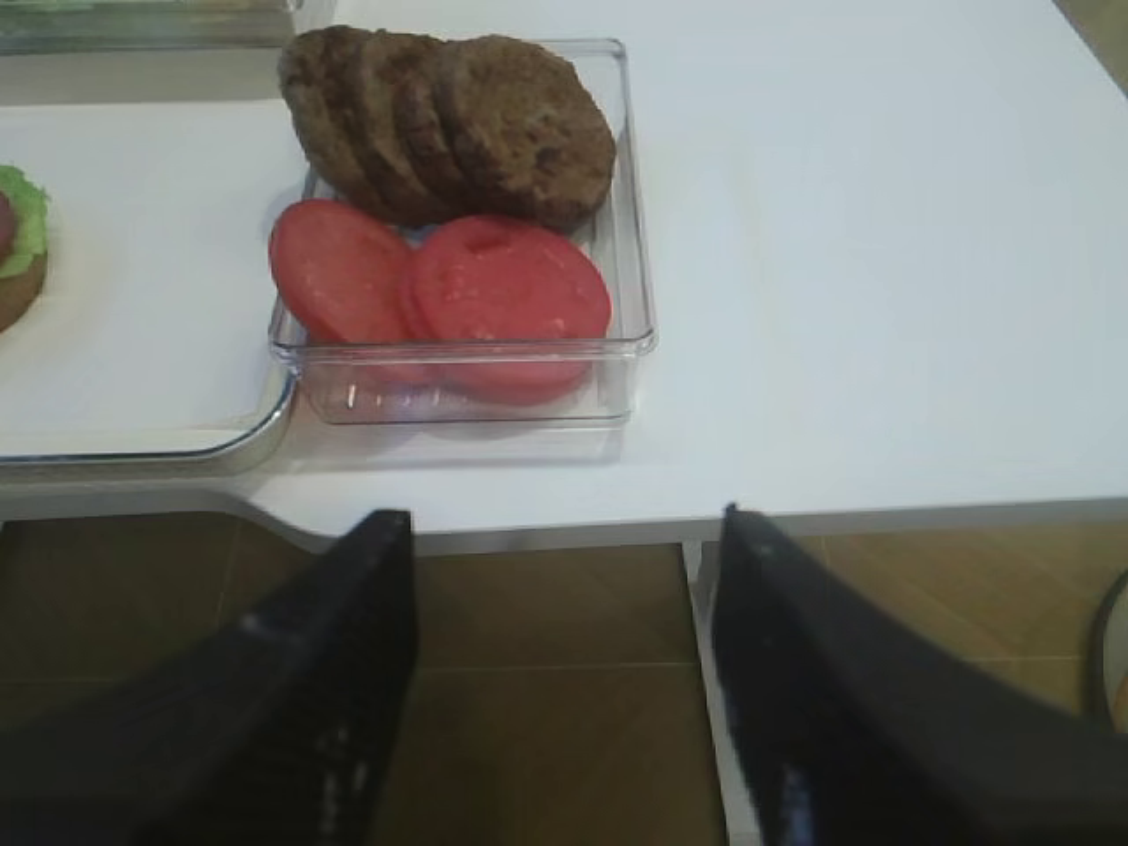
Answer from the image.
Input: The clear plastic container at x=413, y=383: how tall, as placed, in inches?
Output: 2.0
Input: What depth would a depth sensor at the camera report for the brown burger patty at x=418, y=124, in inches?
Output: 13.7
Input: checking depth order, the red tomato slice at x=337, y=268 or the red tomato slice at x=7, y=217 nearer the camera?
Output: red tomato slice at x=337, y=268
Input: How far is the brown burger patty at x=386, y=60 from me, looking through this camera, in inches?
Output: 14.3
